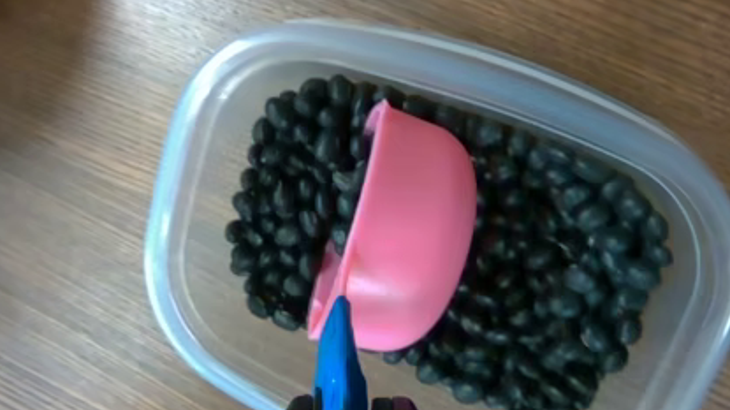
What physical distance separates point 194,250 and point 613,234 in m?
0.129

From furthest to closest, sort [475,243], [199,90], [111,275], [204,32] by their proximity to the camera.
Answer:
[111,275] > [204,32] > [475,243] > [199,90]

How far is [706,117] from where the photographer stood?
0.638ft

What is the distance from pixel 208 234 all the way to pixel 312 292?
40mm

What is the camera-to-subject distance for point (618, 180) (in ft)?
0.539

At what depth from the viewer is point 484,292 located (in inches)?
7.42

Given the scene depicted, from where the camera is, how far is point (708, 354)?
138 mm

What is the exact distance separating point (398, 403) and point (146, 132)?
0.205 metres

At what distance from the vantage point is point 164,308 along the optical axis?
0.581 ft

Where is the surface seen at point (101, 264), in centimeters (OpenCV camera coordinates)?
(-12.8, 2.9, 27.3)

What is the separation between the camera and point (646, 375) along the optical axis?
15.4cm

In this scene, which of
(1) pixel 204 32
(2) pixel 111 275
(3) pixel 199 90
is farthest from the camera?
(2) pixel 111 275

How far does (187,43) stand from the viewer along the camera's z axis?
0.241 m

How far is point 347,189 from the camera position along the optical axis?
7.27 inches

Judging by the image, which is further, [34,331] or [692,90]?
[34,331]

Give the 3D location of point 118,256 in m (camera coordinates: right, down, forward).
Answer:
(-0.117, 0.024, 0.269)

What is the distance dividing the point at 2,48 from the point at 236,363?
7.88 inches

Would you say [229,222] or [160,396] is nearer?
[229,222]

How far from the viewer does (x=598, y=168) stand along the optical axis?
0.164m

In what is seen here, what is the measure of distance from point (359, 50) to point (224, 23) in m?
0.108

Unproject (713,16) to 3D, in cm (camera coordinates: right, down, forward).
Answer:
(11.5, -6.2, 18.9)

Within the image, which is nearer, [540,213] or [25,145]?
[540,213]

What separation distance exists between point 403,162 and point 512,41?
2.85 inches
